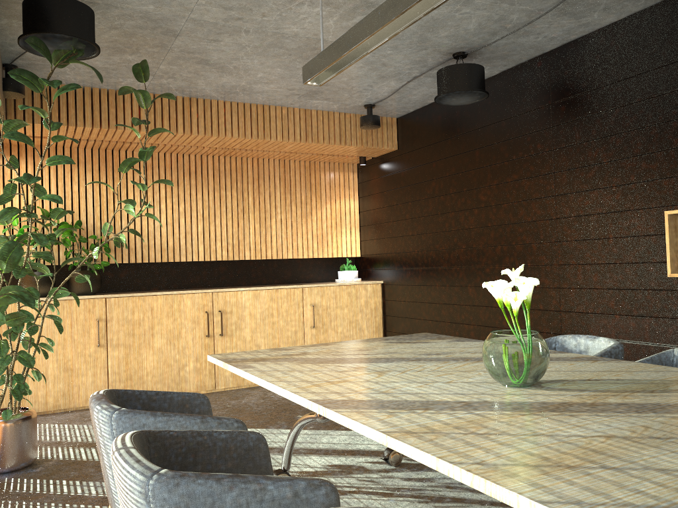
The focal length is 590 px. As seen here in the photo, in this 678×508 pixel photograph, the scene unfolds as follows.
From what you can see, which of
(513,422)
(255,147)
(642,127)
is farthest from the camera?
(255,147)

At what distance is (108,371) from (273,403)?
1.94 metres

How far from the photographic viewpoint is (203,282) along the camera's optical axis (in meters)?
8.05

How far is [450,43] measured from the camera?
5348mm

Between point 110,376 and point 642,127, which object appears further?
point 110,376

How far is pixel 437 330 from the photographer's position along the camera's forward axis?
23.9ft

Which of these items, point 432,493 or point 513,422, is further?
point 432,493

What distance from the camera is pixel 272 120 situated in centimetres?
716

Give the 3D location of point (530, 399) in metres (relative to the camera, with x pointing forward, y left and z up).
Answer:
(2.38, -0.77, -0.59)

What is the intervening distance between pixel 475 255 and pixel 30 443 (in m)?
4.68

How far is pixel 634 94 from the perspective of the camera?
4.83m

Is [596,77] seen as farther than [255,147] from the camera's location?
No

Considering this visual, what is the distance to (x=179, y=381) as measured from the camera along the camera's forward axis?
7052 millimetres

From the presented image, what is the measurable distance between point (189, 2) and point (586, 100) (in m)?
3.48

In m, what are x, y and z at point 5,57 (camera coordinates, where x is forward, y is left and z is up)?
(5.31, 3.02, 1.78)

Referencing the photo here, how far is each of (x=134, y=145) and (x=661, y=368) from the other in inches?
244

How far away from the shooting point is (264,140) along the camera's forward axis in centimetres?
714

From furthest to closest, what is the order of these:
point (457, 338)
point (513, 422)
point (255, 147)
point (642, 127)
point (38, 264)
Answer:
point (255, 147) > point (38, 264) > point (642, 127) > point (457, 338) > point (513, 422)

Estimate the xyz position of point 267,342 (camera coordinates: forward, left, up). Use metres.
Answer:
(7.58, 0.93, -1.14)

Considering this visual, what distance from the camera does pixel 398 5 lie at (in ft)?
10.7

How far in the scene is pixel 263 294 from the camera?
24.9ft

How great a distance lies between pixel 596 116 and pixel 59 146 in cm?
593

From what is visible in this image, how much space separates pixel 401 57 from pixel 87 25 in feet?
9.48
